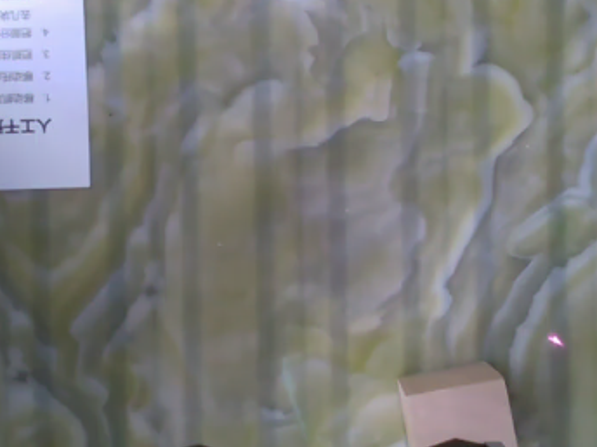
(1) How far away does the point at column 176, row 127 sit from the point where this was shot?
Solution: The point at column 176, row 127 sits about 42.7 centimetres away.
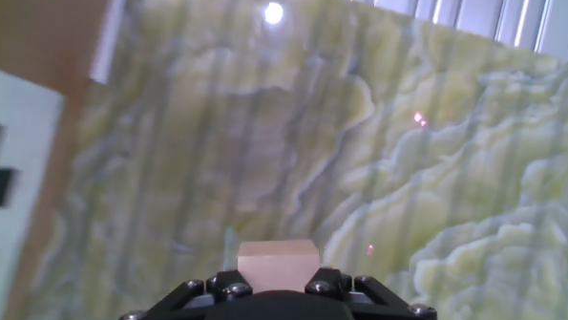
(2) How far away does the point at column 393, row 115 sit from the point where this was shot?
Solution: The point at column 393, row 115 sits about 39.4 centimetres away.
